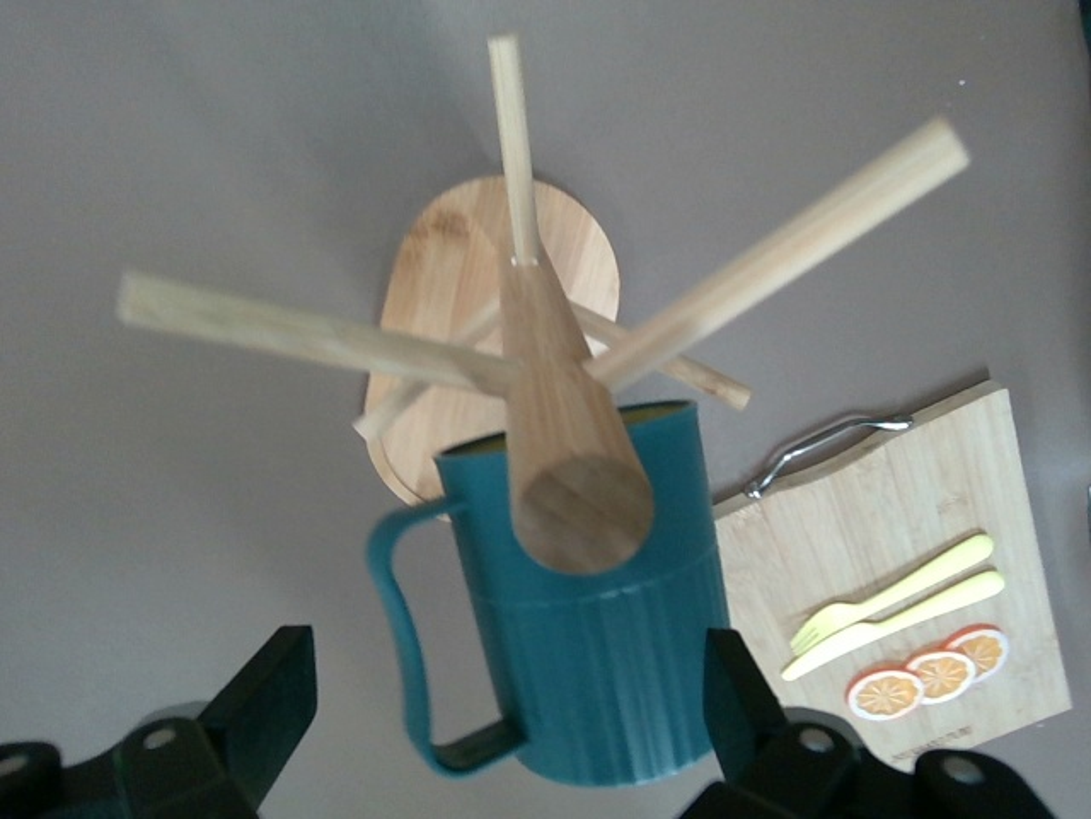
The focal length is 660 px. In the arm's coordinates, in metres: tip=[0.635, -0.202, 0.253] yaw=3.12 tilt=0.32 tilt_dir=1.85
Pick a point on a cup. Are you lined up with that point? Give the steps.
Cup: pixel (588, 647)
Going straight down, the gripper lands at: (507, 630)
Gap right in the image ~ 0.020 m
Gap up in the image ~ 0.001 m
Image right, in the arm's axes = (cos(yaw), sin(yaw)) = (cos(3.12), sin(3.12)) = (-1.000, 0.022)
Image up, in the arm's axes = (-sin(yaw), cos(yaw)) = (-0.022, -1.000)
Move = gap right * image right + gap up * image up = 0.020 * (-1.000, 0.022) + 0.001 * (-0.022, -1.000) = (-0.020, -0.001) m
Goal = tip + move = (0.635, -0.202) + (-0.020, -0.001) = (0.615, -0.203) m
Length of the move = sqrt((-0.020)**2 + (-0.001)**2) = 0.02002 m
Lined up (within 0.02 m)? 0.02002 >= 0.02, so no
